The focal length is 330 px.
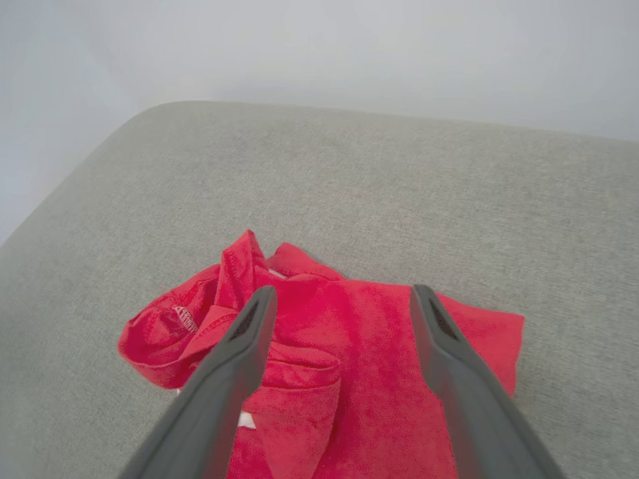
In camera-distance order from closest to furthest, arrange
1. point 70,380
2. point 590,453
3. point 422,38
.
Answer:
point 590,453 < point 70,380 < point 422,38

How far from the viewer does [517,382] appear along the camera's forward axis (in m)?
0.196

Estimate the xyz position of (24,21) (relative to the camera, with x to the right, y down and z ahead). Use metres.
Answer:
(-0.658, -0.487, 0.718)

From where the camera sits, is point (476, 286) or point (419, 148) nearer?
point (476, 286)

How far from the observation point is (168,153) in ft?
1.620

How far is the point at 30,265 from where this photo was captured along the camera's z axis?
0.446 metres

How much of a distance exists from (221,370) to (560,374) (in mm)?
214

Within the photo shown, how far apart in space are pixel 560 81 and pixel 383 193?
1.102ft

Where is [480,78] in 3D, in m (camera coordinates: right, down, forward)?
(0.236, -0.237, 0.464)

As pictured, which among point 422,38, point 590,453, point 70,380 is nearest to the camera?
point 590,453

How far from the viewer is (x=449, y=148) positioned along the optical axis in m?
0.329

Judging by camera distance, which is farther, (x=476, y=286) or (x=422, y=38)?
(x=422, y=38)

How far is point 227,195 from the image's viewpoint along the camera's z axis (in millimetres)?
380

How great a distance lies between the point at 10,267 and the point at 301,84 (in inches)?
21.28

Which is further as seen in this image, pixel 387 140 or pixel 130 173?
pixel 130 173

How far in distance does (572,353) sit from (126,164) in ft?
1.957

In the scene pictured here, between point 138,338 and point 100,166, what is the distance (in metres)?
0.471

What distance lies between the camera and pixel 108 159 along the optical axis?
1.827 ft

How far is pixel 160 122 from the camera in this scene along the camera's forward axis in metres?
0.573

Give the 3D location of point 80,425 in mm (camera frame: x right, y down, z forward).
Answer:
(-209, 163, 289)

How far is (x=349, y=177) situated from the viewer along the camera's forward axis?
1.099 feet

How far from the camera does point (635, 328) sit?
19.2 centimetres

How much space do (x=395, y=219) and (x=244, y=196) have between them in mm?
170
